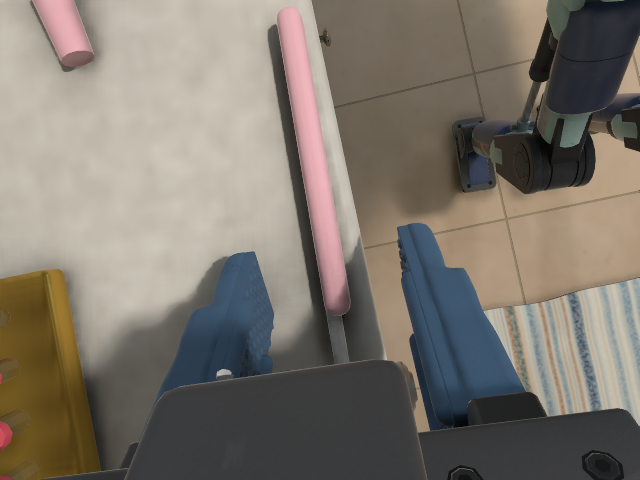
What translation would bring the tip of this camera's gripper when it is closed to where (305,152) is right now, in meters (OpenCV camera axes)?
(-0.009, -0.041, -0.002)

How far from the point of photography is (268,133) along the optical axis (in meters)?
0.171

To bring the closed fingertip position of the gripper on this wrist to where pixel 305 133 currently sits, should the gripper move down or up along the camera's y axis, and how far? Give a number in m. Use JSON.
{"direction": "up", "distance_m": 0.048}

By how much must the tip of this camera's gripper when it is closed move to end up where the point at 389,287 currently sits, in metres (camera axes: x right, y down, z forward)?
(0.154, 0.097, 0.876)

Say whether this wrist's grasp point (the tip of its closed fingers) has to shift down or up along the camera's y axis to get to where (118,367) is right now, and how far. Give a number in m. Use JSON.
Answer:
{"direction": "down", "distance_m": 0.038}

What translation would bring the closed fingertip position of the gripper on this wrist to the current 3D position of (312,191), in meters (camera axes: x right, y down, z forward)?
(-0.007, -0.028, -0.002)

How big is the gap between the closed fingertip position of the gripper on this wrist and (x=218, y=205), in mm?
51

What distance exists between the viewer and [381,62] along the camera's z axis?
1.042 m

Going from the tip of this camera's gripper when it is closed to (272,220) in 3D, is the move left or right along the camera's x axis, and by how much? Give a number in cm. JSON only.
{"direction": "left", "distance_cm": 2.2}

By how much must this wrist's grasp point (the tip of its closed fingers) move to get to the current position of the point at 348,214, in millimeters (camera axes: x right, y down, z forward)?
(6, -21, 12)

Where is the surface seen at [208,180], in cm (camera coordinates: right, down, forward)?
(-4.2, -2.3, 17.3)

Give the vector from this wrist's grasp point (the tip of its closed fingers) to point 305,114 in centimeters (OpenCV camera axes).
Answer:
(-0.9, -5.4, -0.2)

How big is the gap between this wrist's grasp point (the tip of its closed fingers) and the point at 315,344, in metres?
0.030

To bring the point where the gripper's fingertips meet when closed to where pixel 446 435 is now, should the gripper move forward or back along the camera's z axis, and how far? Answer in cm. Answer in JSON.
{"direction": "back", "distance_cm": 9.0}

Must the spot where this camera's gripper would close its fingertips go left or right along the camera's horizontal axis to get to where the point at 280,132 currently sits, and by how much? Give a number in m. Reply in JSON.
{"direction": "left", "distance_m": 0.019}

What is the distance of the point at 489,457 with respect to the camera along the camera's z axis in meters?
0.064

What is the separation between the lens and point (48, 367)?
6.54 inches

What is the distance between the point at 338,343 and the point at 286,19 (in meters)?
0.113
